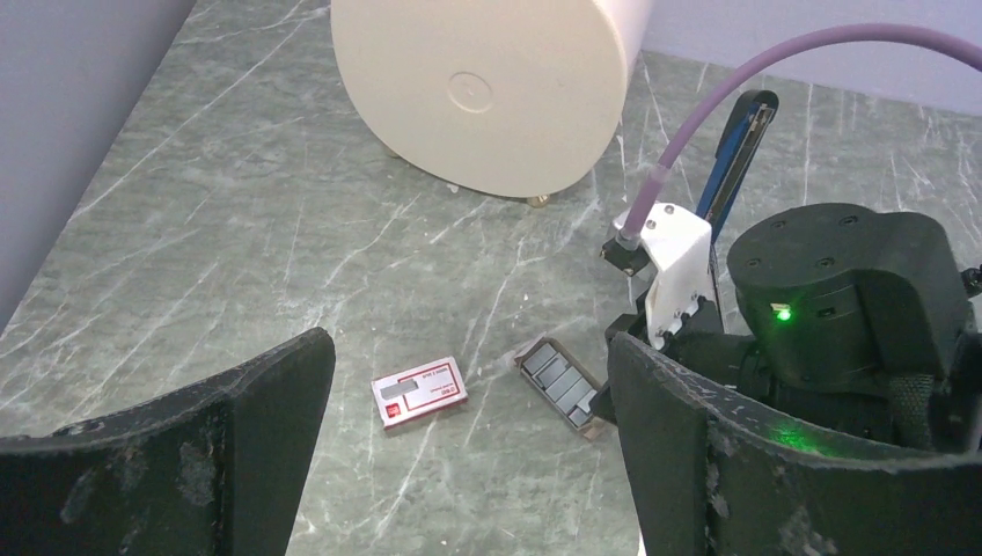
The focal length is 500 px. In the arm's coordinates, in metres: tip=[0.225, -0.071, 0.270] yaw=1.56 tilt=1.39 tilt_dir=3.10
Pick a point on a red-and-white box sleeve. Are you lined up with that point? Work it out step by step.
Red-and-white box sleeve: pixel (420, 393)
Where the gripper would land if lowered vertically: (423, 469)
Error right in the picture: about -0.007 m
Error up in the picture: about 0.054 m
Picture right, in the arm's axes = (cos(yaw), sin(yaw)) = (cos(1.56), sin(1.56)) = (0.011, 1.000)
Picture up, in the arm's axes = (-sin(yaw), cos(yaw)) = (-1.000, 0.011)
Move = error right * picture right + error up * picture up = -0.007 * (0.011, 1.000) + 0.054 * (-1.000, 0.011) = (-0.054, -0.006) m
Goal = tip + move = (0.225, -0.071) + (-0.054, -0.006) = (0.171, -0.077) m
Distance to move = sqrt((-0.054)^2 + (-0.006)^2) = 0.054 m
Lined up (within 0.02 m)? 0.054 >= 0.02, so no
